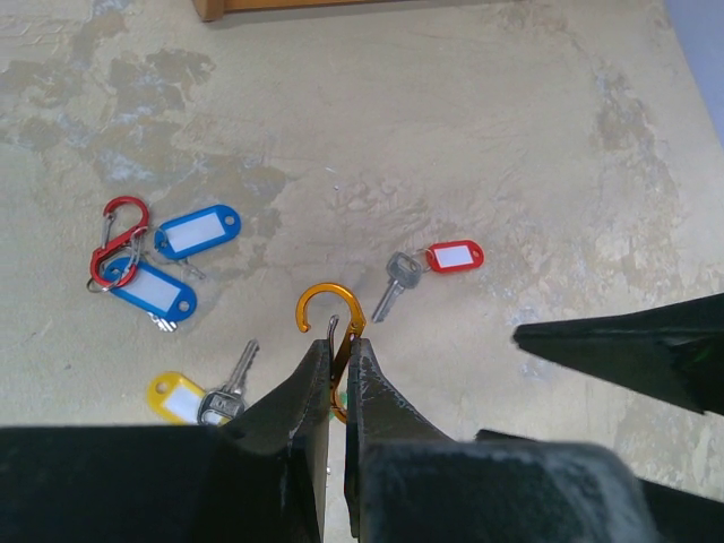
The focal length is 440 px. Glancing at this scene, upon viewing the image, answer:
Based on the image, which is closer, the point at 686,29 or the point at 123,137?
the point at 123,137

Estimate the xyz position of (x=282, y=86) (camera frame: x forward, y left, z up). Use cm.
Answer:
(29.0, 5.7, 12.5)

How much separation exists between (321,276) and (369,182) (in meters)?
0.075

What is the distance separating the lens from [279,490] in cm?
4.7

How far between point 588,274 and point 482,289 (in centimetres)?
11.1

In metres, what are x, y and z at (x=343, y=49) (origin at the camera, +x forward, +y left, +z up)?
(0.312, 0.017, 0.162)

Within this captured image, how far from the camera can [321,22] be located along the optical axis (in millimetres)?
310

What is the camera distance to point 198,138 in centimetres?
26.3

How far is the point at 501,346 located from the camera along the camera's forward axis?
32.2cm

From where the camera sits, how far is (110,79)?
9.81 inches

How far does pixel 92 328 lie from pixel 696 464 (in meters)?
0.476

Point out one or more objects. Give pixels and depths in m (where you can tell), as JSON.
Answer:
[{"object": "red carabiner", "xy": [119, 238], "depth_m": 0.230}, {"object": "red tag", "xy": [453, 256], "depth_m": 0.313}, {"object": "orange carabiner keyring", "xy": [330, 309]}, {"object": "yellow tag", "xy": [182, 398], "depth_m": 0.234}]

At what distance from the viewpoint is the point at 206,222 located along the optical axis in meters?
0.254

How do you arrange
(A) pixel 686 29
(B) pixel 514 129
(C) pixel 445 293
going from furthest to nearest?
1. (A) pixel 686 29
2. (B) pixel 514 129
3. (C) pixel 445 293

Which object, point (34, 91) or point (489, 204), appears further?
point (489, 204)

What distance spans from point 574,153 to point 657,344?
1.009 feet

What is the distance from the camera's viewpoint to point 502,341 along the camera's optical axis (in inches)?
12.72

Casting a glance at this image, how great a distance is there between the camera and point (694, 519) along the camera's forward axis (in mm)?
92
